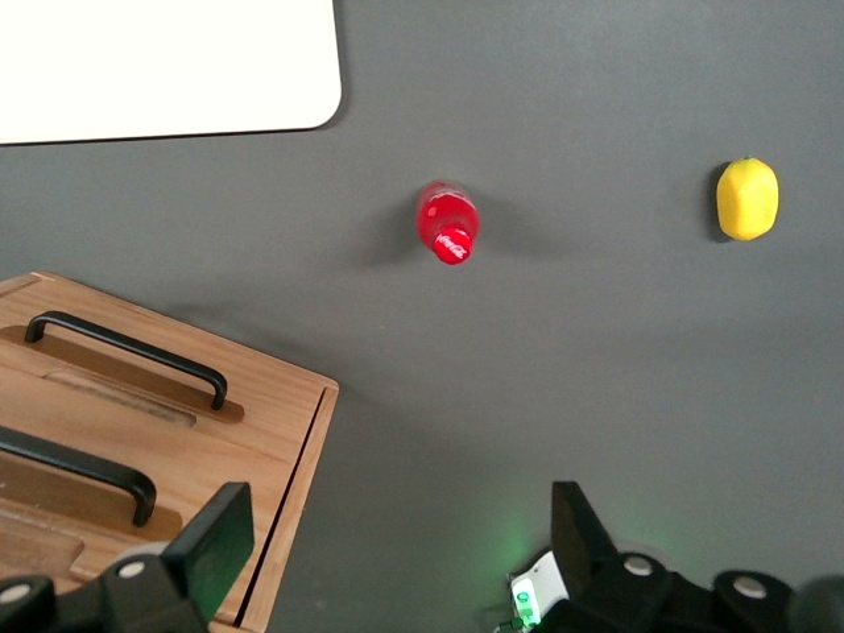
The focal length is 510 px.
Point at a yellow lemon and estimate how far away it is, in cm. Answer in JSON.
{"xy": [748, 190], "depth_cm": 47.9}
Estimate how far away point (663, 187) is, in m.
0.520
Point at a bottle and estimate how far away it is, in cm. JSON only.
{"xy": [446, 214], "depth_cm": 39.1}
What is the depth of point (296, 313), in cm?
55.5
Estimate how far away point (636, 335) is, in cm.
58.1
